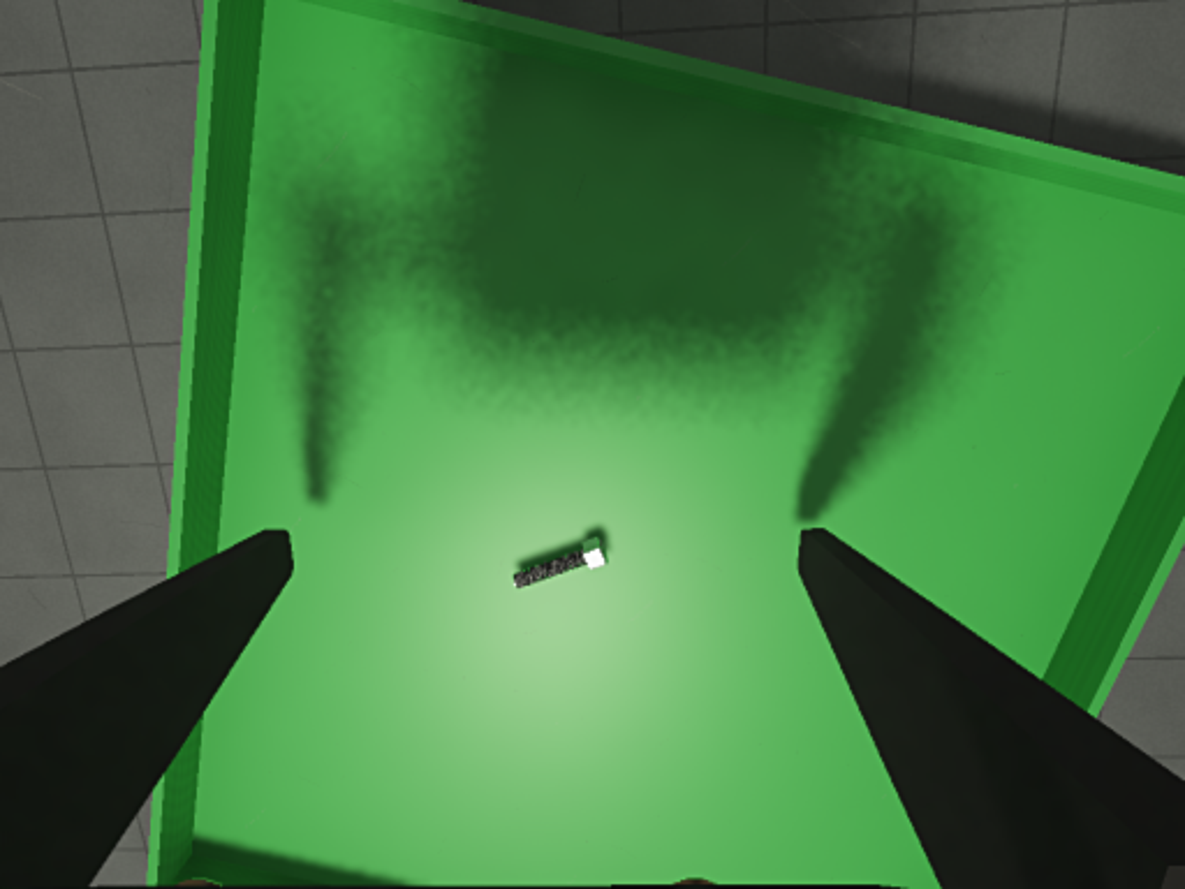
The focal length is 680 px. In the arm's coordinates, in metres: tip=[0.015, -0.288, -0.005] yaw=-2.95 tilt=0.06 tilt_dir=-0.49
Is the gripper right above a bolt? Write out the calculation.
Bolt: pixel (565, 563)
Where the gripper would land: (551, 524)
Gap right in the picture ≈ 0.004 m
Gap up in the picture ≈ -0.008 m
Picture right, in the arm's axes = (cos(yaw), sin(yaw)) = (cos(-2.95), sin(-2.95)) = (-0.982, -0.190)
Picture up, in the arm's axes = (-sin(yaw), cos(yaw)) = (0.190, -0.982)
Move = gap right × picture right + gap up × picture up = 0.004 × (-0.982, -0.190) + (-0.008) × (0.190, -0.982) = (-0.005, 0.007) m
Target = tip + move = (0.015, -0.288) + (-0.005, 0.007) = (0.010, -0.281) m
Length of the move = √((-0.005)² + 0.007²) = 0.009 m
Lined up (within 0.02 m)? 0.009 < 0.02, so yes
